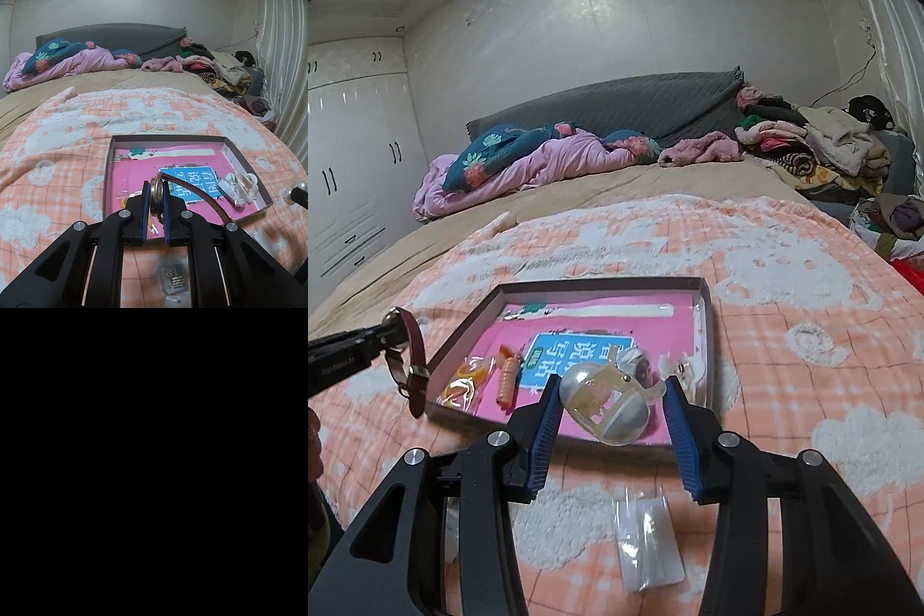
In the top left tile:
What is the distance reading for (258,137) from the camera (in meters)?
0.466

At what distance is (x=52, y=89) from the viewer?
0.746 m

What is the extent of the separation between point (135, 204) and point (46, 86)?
1244 mm

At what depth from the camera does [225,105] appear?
0.686m

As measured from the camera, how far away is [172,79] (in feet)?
3.338

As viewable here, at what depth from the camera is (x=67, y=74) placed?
1046 mm

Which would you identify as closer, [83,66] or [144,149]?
[144,149]

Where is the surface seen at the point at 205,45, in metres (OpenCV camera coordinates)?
(0.770, -1.619, 1.624)

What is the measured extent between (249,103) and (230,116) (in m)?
1.078

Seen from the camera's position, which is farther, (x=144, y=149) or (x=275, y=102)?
(x=275, y=102)

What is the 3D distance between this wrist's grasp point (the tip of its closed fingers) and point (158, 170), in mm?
165

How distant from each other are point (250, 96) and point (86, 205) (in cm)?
187.5

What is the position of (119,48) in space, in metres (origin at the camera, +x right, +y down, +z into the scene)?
(-0.448, -1.356, 1.485)

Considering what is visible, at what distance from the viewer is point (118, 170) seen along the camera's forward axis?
11.31 inches

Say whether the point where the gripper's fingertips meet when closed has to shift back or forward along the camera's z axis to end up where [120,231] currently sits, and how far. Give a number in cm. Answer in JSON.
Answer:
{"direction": "back", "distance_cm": 6.9}

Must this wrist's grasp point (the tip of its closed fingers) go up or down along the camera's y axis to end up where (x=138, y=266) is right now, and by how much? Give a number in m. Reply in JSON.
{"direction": "down", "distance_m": 0.125}

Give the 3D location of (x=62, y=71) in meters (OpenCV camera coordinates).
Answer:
(-0.850, -0.759, 0.992)

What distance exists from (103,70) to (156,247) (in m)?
1.428

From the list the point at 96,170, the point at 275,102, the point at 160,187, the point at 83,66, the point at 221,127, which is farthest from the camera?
the point at 275,102

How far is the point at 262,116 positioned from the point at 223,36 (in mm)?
1453

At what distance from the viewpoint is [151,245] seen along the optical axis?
0.600 feet

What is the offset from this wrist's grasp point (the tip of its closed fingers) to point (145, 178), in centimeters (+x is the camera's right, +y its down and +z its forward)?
(-1.6, 1.5, 14.7)

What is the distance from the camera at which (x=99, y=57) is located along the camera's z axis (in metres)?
1.079

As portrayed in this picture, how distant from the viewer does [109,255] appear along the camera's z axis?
1.77 inches

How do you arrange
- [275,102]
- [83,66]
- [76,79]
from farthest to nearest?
[275,102] > [83,66] > [76,79]

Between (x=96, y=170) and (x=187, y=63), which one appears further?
(x=187, y=63)

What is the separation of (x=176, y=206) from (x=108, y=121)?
0.397m
